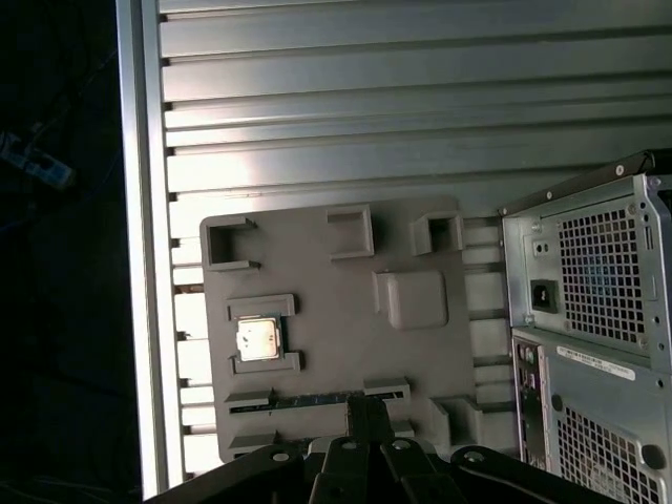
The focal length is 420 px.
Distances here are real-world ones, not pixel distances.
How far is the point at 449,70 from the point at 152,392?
37.6cm

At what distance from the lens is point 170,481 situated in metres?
0.35

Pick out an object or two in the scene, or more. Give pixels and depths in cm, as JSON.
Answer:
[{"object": "grey holder plate", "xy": [315, 263], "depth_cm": 34.7}, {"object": "cpu", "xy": [256, 338], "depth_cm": 33.3}]

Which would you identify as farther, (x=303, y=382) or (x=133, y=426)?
(x=133, y=426)

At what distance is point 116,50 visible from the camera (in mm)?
1206

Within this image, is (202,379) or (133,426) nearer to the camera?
(202,379)

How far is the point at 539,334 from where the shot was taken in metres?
0.30

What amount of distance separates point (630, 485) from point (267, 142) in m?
0.34

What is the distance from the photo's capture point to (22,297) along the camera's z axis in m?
1.17

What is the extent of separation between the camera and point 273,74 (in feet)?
1.18

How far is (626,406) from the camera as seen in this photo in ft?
0.69

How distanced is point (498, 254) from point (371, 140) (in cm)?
14.7

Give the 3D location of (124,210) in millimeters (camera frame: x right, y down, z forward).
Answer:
(-602, -142, 1189)

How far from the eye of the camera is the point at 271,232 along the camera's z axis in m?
0.35

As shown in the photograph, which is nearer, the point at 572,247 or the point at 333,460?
the point at 333,460

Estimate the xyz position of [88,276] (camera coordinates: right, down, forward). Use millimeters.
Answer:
(-700, 48, 1179)

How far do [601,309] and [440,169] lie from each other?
0.17m

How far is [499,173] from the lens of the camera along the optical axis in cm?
35.9
